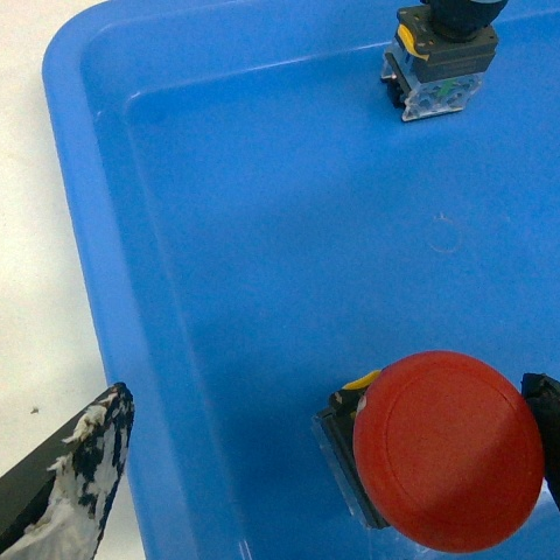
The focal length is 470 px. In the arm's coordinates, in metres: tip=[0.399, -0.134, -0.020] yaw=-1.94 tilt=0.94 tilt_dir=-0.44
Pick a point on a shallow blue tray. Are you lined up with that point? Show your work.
Shallow blue tray: pixel (257, 233)
Going straight down, the gripper lands at: (304, 435)
Gap right in the picture ≈ -0.016 m
Gap up in the picture ≈ 0.077 m
Picture right, in the arm's axes = (cos(yaw), sin(yaw)) = (cos(-1.94), sin(-1.94)) = (-0.361, -0.933)
Picture up, in the arm's axes = (-sin(yaw), cos(yaw)) = (0.933, -0.361)
Move = gap right * picture right + gap up * picture up = -0.016 * (-0.361, -0.933) + 0.077 * (0.933, -0.361) = (0.078, -0.013) m
Target = tip + move = (0.399, -0.134) + (0.078, -0.013) = (0.477, -0.147) m
Distance to move = sqrt(0.078^2 + (-0.013)^2) = 0.079 m
Lined up (within 0.02 m)? 0.079 >= 0.02, so no
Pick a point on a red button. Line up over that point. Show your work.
Red button: pixel (449, 449)
Going straight down, the gripper lands at: (304, 435)
Gap right in the picture ≈ 0.021 m
Gap up in the picture ≈ -0.011 m
Picture right, in the arm's axes = (cos(yaw), sin(yaw)) = (cos(-1.94), sin(-1.94)) = (-0.361, -0.933)
Picture up, in the arm's axes = (-sin(yaw), cos(yaw)) = (0.933, -0.361)
Move = gap right * picture right + gap up * picture up = 0.021 * (-0.361, -0.933) + (-0.011) * (0.933, -0.361) = (-0.018, -0.016) m
Target = tip + move = (0.399, -0.134) + (-0.018, -0.016) = (0.381, -0.150) m
Distance to move = sqrt((-0.018)^2 + (-0.016)^2) = 0.024 m
Lined up before the move (within 0.02 m)? 0.024 >= 0.02, so no
